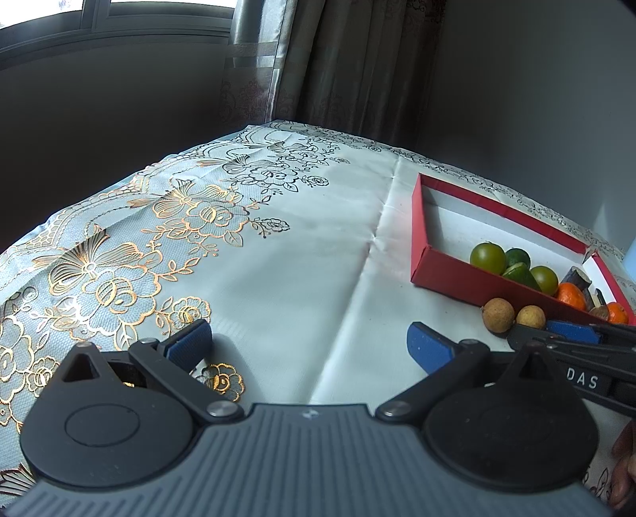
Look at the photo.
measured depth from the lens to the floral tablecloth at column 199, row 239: 0.218 m
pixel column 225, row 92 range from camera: 0.647 m
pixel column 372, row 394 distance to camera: 0.136 m
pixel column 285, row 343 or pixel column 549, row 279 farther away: Pixel column 549, row 279
